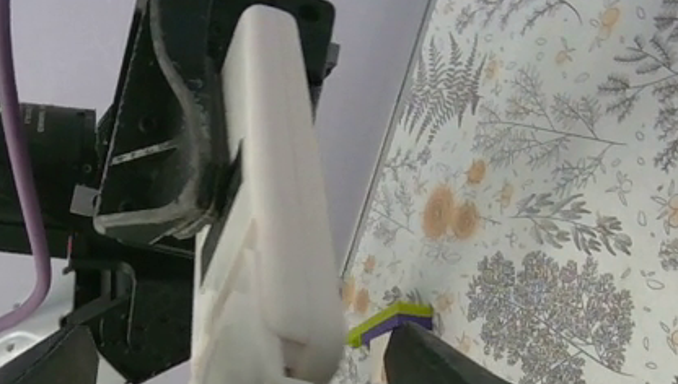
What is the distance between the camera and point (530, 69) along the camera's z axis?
53.4 cm

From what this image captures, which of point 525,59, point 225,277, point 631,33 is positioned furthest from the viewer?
point 525,59

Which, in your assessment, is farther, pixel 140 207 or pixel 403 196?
pixel 403 196

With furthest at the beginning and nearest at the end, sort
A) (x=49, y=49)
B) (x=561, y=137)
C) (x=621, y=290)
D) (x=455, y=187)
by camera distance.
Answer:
(x=49, y=49), (x=455, y=187), (x=561, y=137), (x=621, y=290)

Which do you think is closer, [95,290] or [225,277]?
[225,277]

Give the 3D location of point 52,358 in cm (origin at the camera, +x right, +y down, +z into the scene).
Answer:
(-4.8, 2.8, 11.2)

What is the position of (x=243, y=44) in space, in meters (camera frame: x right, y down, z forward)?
(-0.026, -0.040, 0.194)

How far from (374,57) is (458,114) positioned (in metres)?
0.207

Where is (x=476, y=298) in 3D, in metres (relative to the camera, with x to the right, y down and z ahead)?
(0.100, 0.080, 0.535)

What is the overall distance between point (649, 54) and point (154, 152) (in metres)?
0.330

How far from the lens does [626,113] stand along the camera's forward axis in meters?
0.446

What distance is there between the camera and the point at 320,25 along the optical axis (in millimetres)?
259

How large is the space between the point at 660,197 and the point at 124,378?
0.308 m

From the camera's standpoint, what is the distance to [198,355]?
0.153 meters

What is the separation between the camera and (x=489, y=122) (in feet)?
1.860

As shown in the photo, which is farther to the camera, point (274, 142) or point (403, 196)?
point (403, 196)

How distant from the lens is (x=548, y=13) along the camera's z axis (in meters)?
0.530

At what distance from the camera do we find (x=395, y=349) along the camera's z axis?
14.3cm

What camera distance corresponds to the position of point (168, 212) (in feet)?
0.600

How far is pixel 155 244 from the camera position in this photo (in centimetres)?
22.6

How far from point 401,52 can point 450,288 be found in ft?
1.050

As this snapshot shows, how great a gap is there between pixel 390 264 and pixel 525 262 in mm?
185

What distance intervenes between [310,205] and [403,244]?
513mm
